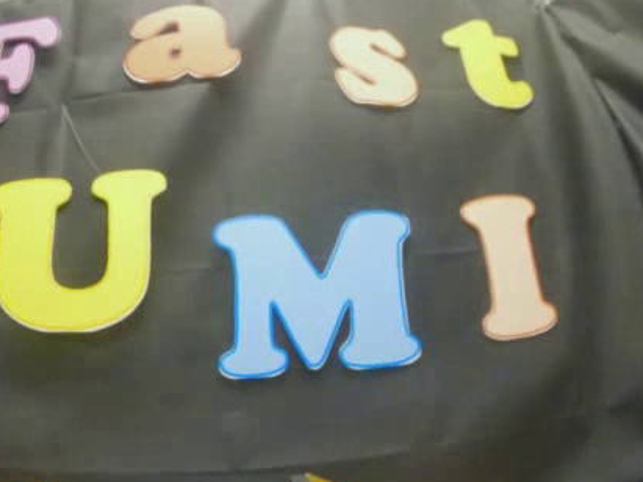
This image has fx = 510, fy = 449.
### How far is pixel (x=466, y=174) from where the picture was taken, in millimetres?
1070 mm

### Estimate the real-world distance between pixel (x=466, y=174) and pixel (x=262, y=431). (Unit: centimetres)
72.7 cm

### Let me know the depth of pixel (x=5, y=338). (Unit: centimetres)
75.0 cm

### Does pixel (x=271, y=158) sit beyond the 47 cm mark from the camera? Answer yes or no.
Yes

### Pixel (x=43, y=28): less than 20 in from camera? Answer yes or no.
No

